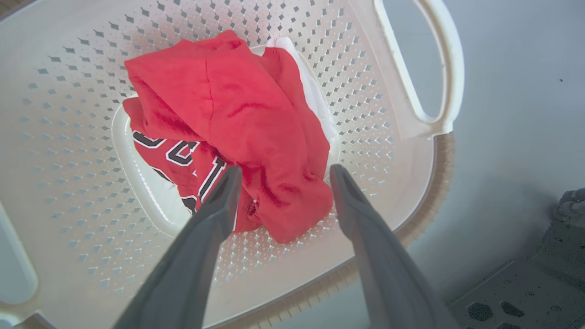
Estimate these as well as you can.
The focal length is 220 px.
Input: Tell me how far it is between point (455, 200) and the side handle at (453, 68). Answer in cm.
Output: 26.0 cm
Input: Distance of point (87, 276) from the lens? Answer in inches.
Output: 6.1 in
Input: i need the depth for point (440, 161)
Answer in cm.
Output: 16.3 cm
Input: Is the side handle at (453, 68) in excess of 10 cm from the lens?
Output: yes
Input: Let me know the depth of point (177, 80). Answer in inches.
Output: 6.4 in
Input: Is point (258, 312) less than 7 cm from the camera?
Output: no
